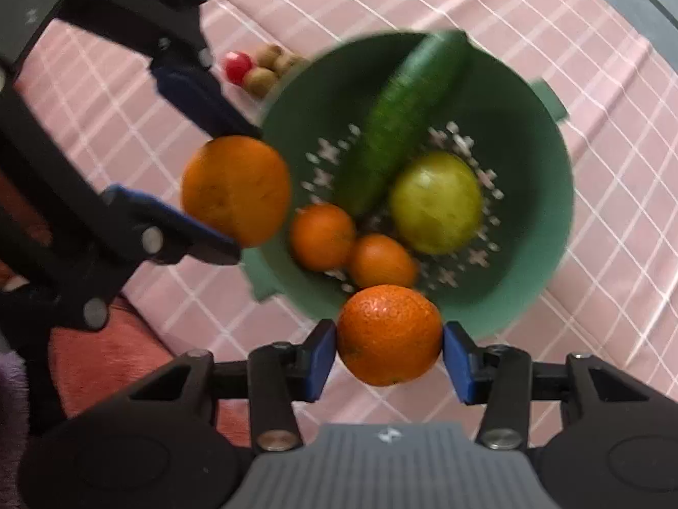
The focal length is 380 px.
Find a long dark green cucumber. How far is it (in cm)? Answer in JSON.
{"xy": [397, 121], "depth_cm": 22.3}
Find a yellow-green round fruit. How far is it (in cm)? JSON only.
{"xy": [434, 202], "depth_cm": 22.4}
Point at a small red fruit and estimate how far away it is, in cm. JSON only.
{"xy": [238, 64], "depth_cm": 26.9}
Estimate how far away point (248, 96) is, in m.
0.29
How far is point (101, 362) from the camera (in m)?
0.20
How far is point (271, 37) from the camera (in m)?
0.30
